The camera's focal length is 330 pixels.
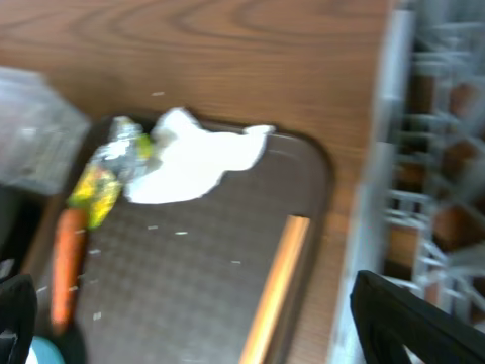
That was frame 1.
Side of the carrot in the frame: left.
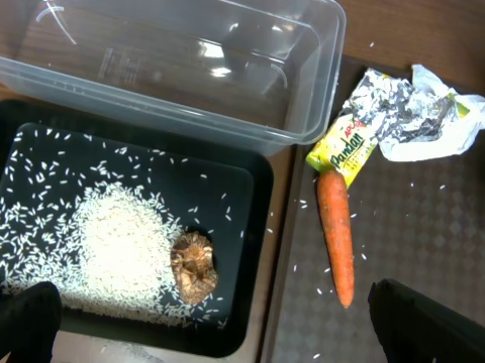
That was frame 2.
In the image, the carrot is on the right.
